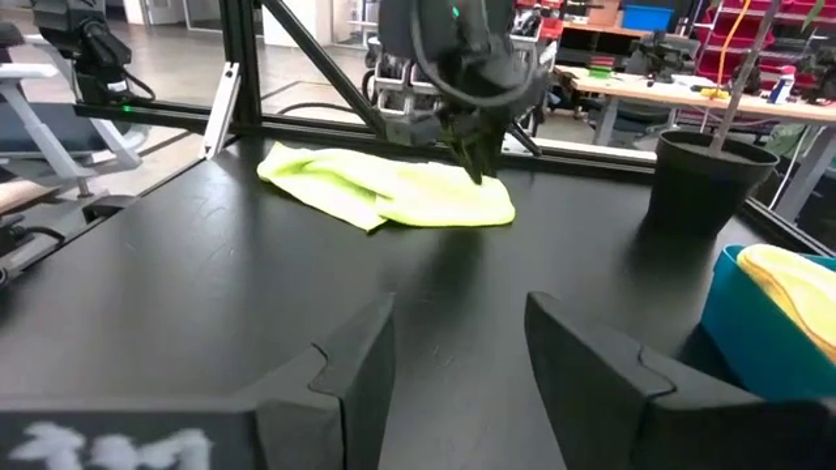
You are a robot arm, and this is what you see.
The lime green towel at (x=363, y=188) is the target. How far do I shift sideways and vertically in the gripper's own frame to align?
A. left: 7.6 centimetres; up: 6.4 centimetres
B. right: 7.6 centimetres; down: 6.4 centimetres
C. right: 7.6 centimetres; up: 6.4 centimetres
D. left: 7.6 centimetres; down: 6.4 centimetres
D

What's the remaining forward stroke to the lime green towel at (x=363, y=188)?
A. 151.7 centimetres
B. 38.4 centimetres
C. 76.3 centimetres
B

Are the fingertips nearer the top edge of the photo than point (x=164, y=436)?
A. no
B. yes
B

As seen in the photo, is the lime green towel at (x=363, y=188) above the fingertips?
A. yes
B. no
A

